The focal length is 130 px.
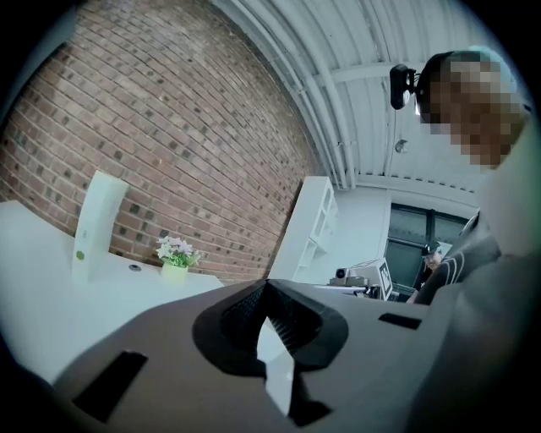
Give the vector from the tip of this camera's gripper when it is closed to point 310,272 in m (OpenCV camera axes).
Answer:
(0.682, 0.871, 1.835)

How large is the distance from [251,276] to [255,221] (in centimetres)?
51.5

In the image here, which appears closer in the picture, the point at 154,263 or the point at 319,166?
the point at 154,263

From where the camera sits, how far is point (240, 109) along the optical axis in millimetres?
709

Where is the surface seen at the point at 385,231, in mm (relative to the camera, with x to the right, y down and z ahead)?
(1937, 244, 1669)

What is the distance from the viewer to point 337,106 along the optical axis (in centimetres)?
95.6

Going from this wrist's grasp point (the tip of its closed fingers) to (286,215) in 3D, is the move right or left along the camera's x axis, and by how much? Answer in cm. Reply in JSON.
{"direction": "right", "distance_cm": 17.6}

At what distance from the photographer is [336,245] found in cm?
195.4

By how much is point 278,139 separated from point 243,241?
3.061 feet

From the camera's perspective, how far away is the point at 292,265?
1088mm

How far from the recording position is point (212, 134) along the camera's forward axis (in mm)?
628

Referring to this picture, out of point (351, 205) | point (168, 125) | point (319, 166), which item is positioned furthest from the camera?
point (351, 205)

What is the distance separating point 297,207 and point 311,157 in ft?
2.609

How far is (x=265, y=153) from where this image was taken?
0.962m

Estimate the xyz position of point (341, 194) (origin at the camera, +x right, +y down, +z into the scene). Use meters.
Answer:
(1.451, -0.429, 2.313)

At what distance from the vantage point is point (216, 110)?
60.1cm

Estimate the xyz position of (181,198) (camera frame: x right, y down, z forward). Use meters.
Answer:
(-0.451, -0.094, 0.583)

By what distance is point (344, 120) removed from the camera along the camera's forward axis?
107.3 centimetres

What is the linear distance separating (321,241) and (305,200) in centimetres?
55.6

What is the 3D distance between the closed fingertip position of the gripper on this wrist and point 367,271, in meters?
0.174

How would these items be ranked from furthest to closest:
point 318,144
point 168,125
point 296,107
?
point 318,144, point 296,107, point 168,125

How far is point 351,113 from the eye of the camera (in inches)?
48.97

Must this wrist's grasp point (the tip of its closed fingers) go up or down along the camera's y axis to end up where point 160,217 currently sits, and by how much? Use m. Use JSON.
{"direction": "up", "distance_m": 0.047}

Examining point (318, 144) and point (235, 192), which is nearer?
point (235, 192)

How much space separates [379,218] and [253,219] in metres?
2.182

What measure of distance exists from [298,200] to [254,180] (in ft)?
1.928
